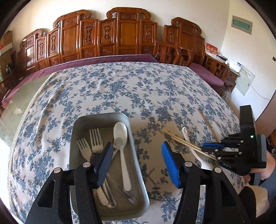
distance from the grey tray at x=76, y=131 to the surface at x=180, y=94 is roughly 392 mm
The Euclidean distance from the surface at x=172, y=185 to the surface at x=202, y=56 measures 1744 mm.
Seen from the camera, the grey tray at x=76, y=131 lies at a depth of 200 mm.
